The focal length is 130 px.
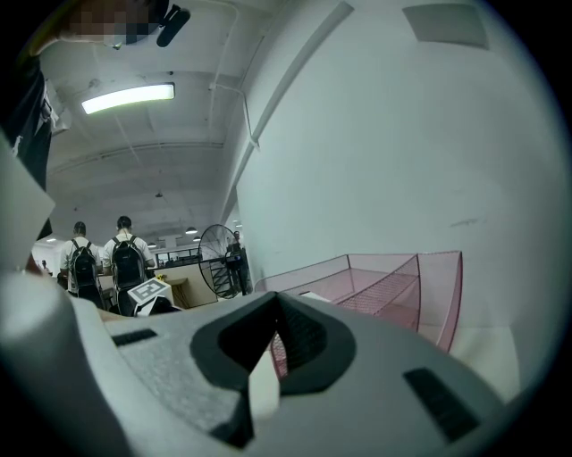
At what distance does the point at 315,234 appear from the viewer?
0.672 metres

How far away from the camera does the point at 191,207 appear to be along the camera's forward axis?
418.8 cm

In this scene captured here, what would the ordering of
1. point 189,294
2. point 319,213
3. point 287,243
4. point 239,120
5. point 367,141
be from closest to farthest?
point 367,141 → point 319,213 → point 287,243 → point 239,120 → point 189,294

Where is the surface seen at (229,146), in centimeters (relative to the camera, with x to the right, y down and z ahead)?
(-92.1, -137.4, 200.1)

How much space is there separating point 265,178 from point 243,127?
0.917 meters

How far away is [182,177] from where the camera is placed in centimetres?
296.8

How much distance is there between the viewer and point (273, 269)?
117.4cm

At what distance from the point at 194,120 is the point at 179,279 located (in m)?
3.002

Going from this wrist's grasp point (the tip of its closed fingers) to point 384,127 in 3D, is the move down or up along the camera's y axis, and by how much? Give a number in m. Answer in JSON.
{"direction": "up", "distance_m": 0.376}

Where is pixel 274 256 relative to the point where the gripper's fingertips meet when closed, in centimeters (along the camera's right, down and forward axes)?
(-6.7, 18.9, 100.4)

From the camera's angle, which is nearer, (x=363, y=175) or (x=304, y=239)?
(x=363, y=175)

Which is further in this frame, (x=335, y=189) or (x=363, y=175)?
(x=335, y=189)

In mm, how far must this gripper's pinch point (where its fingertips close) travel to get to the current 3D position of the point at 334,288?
340

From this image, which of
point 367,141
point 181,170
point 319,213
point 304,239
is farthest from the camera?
point 181,170

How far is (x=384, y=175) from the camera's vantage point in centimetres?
35.4

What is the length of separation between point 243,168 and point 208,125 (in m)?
1.398

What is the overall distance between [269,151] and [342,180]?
0.711 meters

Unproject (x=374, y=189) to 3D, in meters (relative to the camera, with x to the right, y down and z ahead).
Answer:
(0.303, -0.127, 0.390)

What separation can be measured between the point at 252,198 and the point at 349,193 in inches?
43.43

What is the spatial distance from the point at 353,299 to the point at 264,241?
113.1 cm

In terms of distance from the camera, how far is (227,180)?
2.303 m

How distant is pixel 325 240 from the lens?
613mm

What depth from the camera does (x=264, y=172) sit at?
108.7cm

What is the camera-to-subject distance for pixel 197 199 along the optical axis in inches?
157.95

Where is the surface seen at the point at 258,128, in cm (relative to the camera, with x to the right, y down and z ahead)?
(-21.5, -85.6, 100.7)

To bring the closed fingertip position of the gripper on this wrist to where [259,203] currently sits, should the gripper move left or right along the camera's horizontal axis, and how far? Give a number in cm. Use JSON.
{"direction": "left", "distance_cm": 21.8}

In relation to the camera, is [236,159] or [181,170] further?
[181,170]
